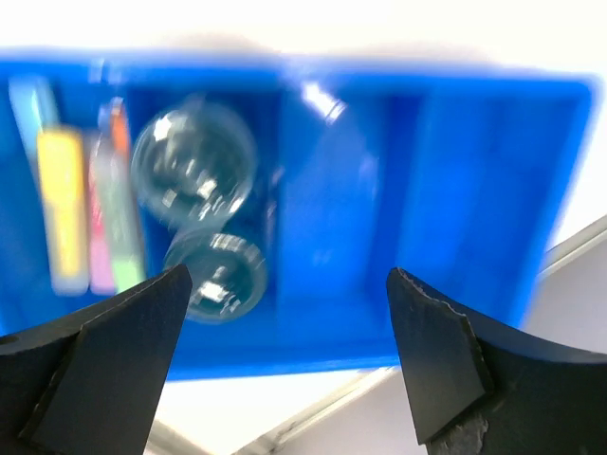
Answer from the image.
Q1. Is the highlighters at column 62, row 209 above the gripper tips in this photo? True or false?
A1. True.

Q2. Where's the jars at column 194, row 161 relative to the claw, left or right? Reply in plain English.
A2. The lateral correction needed for the jars at column 194, row 161 is to the left.

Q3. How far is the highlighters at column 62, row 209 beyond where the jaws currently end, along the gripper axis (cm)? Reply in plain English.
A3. To be level with the highlighters at column 62, row 209, the gripper must still advance 8.0cm.

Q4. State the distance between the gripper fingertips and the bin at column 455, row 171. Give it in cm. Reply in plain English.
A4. Straight-line range from the fingertips to the bin at column 455, row 171: 21.0cm.

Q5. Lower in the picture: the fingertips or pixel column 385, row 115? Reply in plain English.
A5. The fingertips are lower in the picture.

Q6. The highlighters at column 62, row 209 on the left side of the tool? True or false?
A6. true

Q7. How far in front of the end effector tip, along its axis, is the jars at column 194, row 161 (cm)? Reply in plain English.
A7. The fingertips would draw even with the jars at column 194, row 161 after a forward move of 7.3cm.

